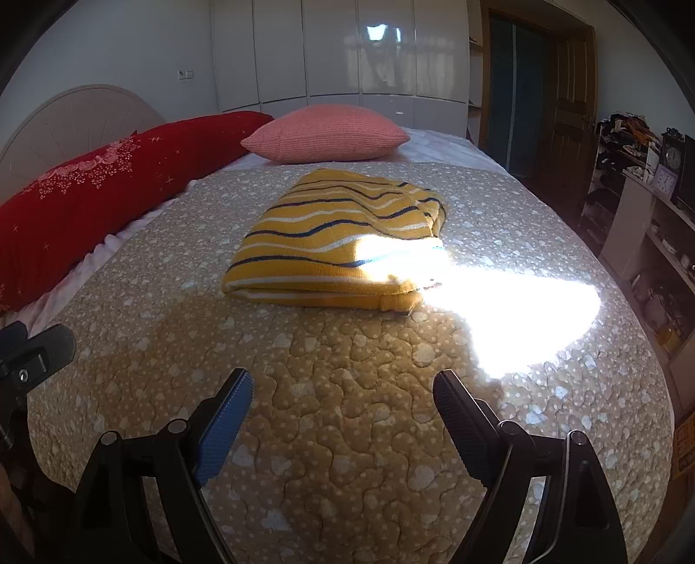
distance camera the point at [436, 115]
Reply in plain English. The point at [436, 115] lies at roughly 1.670 m from the camera.
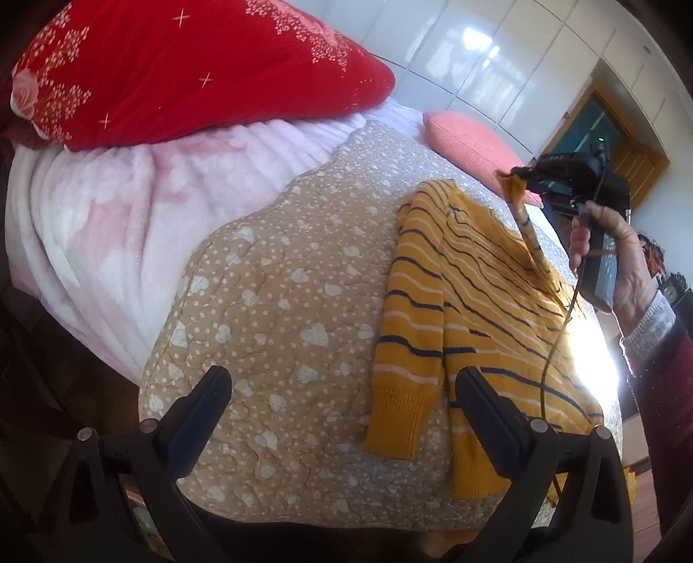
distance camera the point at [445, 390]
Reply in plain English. The point at [445, 390] lies at roughly 0.189 m from the camera.
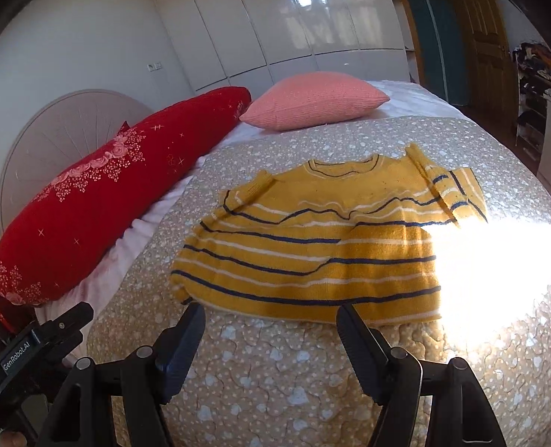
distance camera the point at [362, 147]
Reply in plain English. The point at [362, 147] lies at roughly 0.461 m from the camera.
